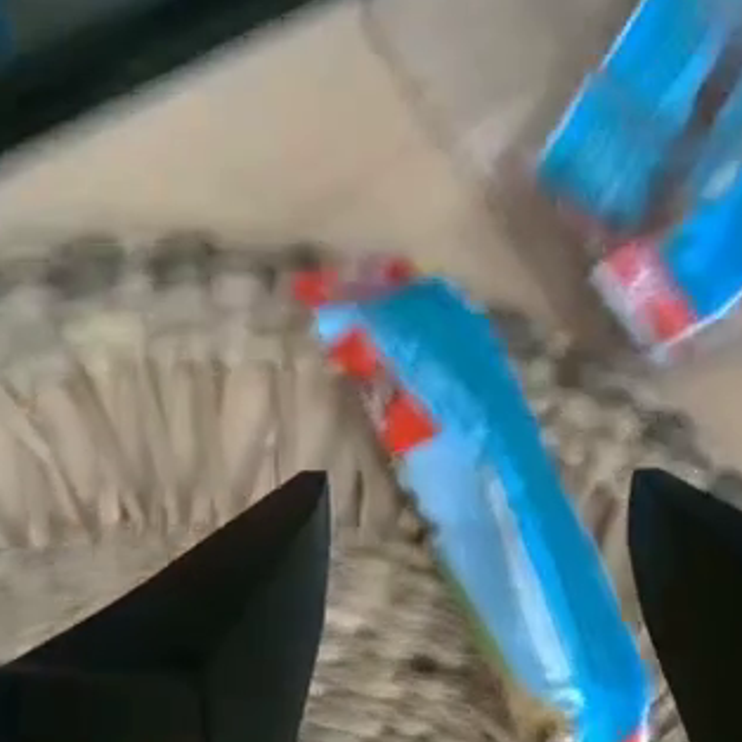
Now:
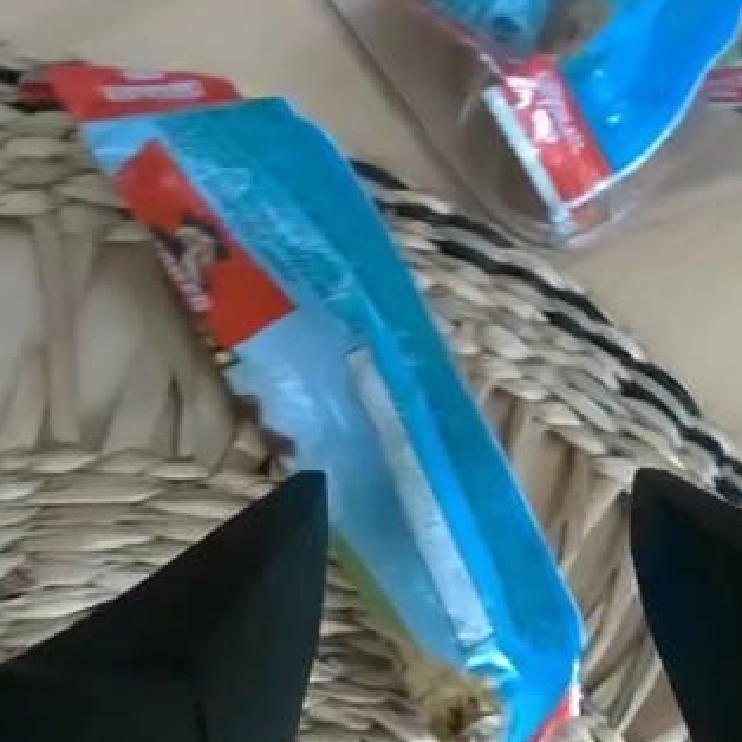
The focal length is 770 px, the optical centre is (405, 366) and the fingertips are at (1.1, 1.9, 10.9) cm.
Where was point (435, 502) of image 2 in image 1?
[535, 572]
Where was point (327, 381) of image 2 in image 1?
[462, 484]
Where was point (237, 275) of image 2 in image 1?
[405, 410]
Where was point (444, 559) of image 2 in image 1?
[539, 617]
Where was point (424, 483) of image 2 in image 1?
[525, 562]
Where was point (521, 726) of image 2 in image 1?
out of view
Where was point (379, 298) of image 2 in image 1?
[500, 431]
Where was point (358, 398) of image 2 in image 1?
[484, 497]
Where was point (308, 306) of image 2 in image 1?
[451, 430]
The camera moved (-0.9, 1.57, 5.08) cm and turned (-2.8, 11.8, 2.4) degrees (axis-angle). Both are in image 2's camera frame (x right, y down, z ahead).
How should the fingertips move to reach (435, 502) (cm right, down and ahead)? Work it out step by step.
In image 1: (535, 572)
Lens distortion: small
Corrected for the turn = (535, 572) rotated by (2.8, -11.8, -2.4) degrees = (382, 527)
Parallax in x = 382 − 435 = -53 px
Pixels from centre = 382 − 405 = -23 px
Depth = (focal length × move right − pixels from centre × move ahead) / parallax = (770 × (-0.9) − (-23) × 5.08) / (-53) = (-693 − (-116.84)) / (-53) = -576.16 / (-53) = 10.9 cm
Right of the camera = (x − centre x) × depth / focal length = (435 − 405) × 10.9 / 770 = 0.4 cm
Down from the camera = (y − centre y) × depth / focal length = (502 − 366) × 10.9 / 770 = 1.9 cm
From the fingertips = (right, down, depth) − fingertips = (0.4, 1.9, 10.9) − (1.1, 1.9, 10.9) = (-0.7, 0.0, 0.0) cm
Between the fingers? yes
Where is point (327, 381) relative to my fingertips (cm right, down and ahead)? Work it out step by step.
In image 1: (462, 484)
Lens distortion: small
Corrected for the turn = (462, 484) rotated by (2.8, -11.8, -2.4) degrees = (307, 447)
Parallax in y = 447 − 381 = 66 px
Pixels from centre = 447 − 366 = 81 px
Depth = (focal length × move down − pixels from centre × move ahead) / parallax = (770 × 1.57 − 81 × 5.08) / 66 = (1208.9 − 411.48) / 66 = 797.42 / 66 = 12.1 cm
Right of the camera = (x − centre x) × depth / focal length = (327 − 405) × 12.1 / 770 = -1.2 cm
Down from the camera = (y − centre y) × depth / focal length = (381 − 366) × 12.1 / 770 = 0.2 cm
From the fingertips = (right, down, depth) − fingertips = (-1.2, 0.2, 12.1) − (1.1, 1.9, 10.9) = (-2.3, -1.7, 1.2) cm
Between the fingers? no
